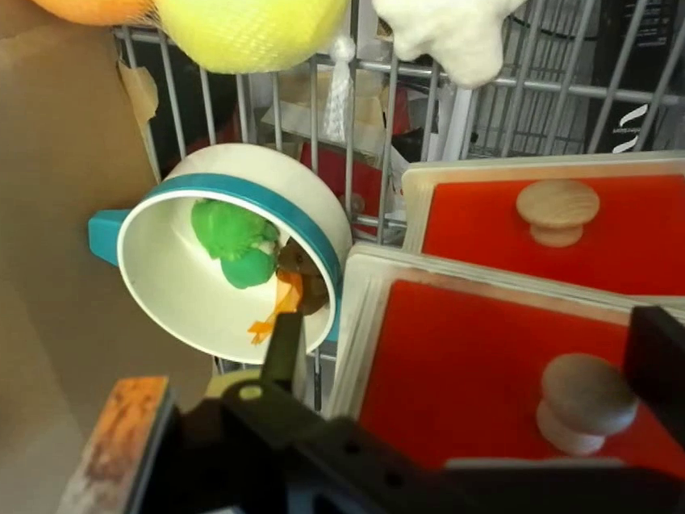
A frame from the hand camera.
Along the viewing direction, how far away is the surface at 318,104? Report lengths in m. 0.303
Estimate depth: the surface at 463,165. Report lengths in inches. 12.1
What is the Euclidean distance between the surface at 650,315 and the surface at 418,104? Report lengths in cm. 60.0
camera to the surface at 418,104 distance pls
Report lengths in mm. 714
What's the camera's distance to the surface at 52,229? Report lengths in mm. 323
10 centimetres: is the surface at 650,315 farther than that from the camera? Yep
